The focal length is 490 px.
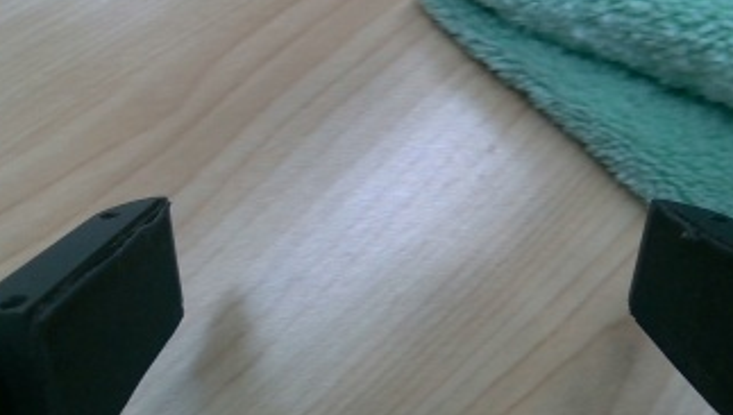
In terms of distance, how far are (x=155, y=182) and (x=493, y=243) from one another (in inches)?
3.46

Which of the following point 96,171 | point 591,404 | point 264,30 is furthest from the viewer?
point 264,30

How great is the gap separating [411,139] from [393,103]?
13 mm

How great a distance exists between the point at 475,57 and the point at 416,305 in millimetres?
76

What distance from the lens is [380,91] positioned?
0.463 ft

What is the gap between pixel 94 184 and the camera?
0.128 metres

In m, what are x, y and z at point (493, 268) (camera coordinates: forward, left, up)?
(0.120, -0.031, -0.015)

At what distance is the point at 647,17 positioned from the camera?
0.121 meters

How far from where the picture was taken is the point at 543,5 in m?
0.132

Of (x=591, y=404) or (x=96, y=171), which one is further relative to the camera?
(x=96, y=171)

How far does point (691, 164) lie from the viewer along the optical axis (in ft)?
0.325

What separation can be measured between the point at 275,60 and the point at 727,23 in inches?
4.54

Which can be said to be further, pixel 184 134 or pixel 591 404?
pixel 184 134

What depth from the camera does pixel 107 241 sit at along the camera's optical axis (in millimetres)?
66

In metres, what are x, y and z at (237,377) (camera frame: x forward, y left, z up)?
(0.109, 0.029, -0.038)

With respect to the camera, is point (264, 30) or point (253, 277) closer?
point (253, 277)

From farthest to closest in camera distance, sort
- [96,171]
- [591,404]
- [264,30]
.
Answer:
[264,30]
[96,171]
[591,404]

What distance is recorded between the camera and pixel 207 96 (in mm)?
140

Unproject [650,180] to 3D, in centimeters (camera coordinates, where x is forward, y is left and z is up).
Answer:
(12.3, -7.2, 0.7)

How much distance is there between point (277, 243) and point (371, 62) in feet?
0.200

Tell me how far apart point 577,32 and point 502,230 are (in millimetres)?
57

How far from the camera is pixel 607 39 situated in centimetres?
12.8

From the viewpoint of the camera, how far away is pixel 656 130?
0.125 metres
